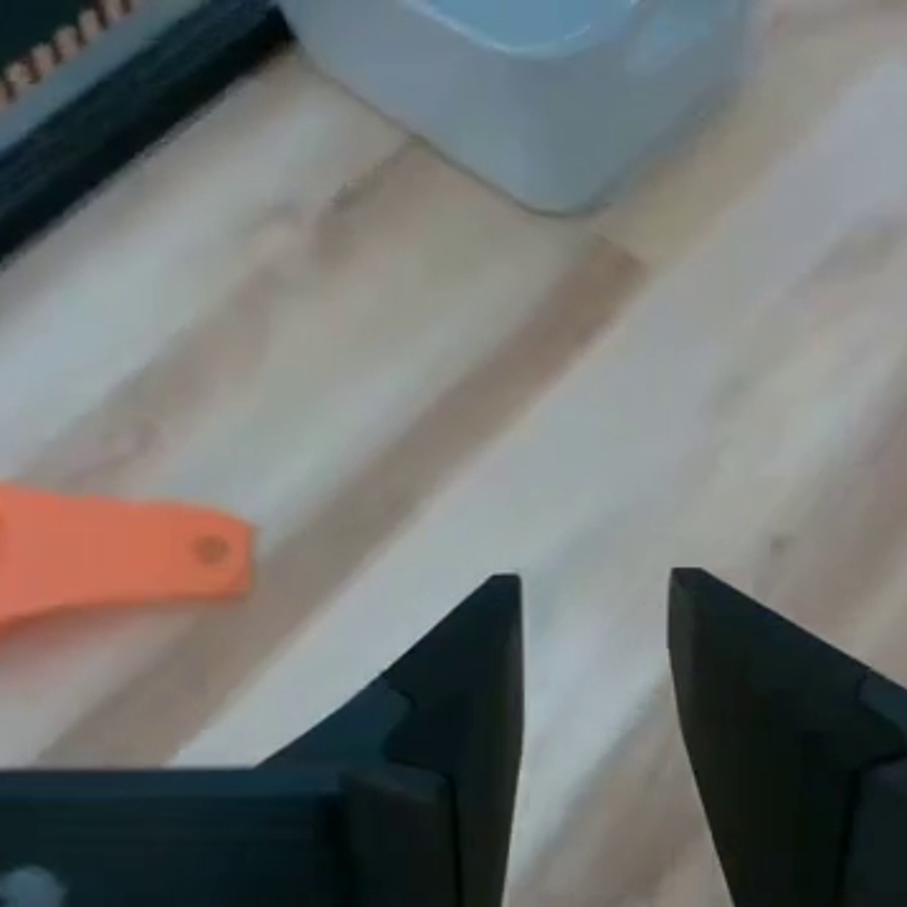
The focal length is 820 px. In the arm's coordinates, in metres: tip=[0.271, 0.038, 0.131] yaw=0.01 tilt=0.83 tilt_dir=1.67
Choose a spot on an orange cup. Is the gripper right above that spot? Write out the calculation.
Orange cup: at (6, 558)
Spot straight below the gripper: (600, 758)
Gap right in the image ≈ -0.186 m
Gap up in the image ≈ 0.059 m
Image right, in the arm's axes = (cos(yaw), sin(yaw)) = (cos(0.01), sin(0.01)) = (1.000, 0.010)
Image up, in the arm's axes = (-sin(yaw), cos(yaw)) = (-0.010, 1.000)
Move = gap right × image right + gap up × image up = -0.186 × (1.000, 0.010) + 0.059 × (-0.010, 1.000) = (-0.187, 0.057) m
Target = tip + move = (0.271, 0.038) + (-0.187, 0.057) = (0.084, 0.095) m
Length of the move = √((-0.187)² + 0.057²) = 0.195 m
Lined up (within 0.02 m)? 0.195 ≥ 0.02, so no
